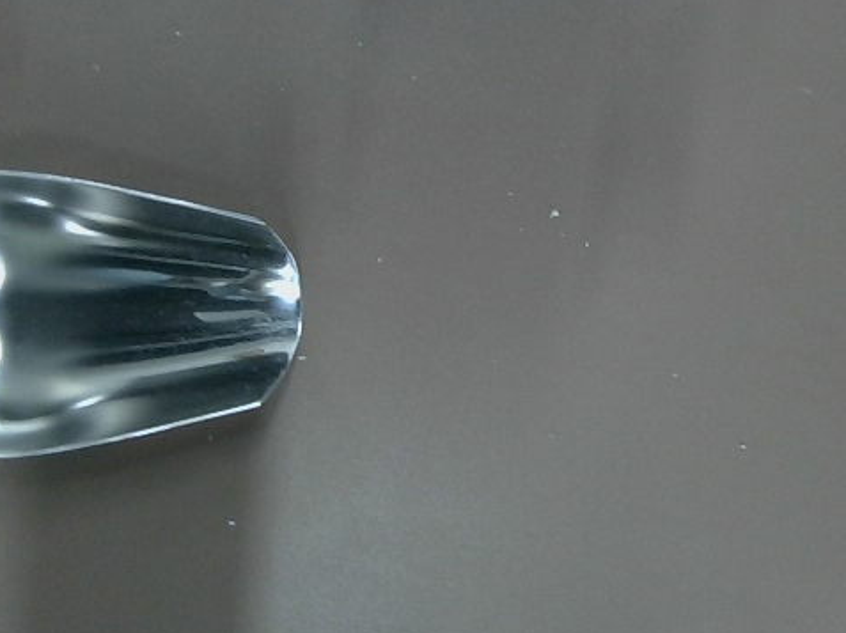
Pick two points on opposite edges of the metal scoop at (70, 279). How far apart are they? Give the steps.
Physical size ≈ 9.5 cm
Endpoints: (70, 179), (70, 449)
Size in pixels = 449 - 179 = 270 px
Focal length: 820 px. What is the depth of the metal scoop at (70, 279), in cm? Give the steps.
Distance = focal length × physical size / size in pixels = 820 × 9.5 / 270 = 28.9 cm
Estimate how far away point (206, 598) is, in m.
0.33
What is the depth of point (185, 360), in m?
0.31
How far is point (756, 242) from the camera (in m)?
0.33
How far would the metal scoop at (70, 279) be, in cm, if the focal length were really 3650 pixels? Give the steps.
Distance = focal length × physical size / size in pixels = 3650 × 9.5 / 270 = 128.4 cm
